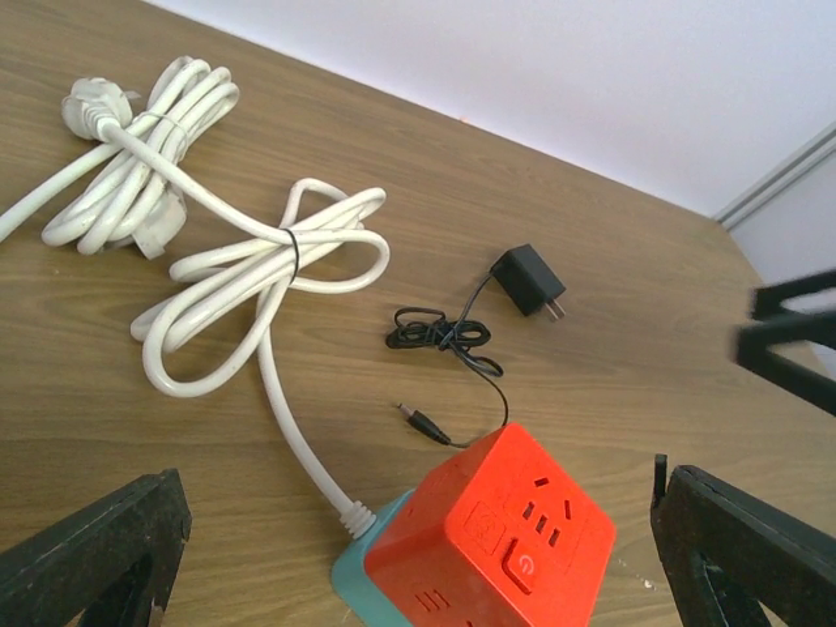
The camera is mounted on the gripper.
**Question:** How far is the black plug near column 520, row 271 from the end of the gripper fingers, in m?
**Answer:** 0.313 metres in a straight line.

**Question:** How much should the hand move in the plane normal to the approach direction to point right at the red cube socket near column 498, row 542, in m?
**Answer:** Go 0.025 metres to the right and 0.063 metres down.

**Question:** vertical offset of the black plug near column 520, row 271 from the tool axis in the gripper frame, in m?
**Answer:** The TCP, moving up or down in the gripper's frame to center on the black plug near column 520, row 271, needs to go 0.063 metres down.

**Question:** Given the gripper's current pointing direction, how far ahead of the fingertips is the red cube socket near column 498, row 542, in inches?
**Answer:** About 1.8 inches, forward only.

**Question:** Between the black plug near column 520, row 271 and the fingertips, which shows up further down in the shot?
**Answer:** The fingertips are further down in the shot.

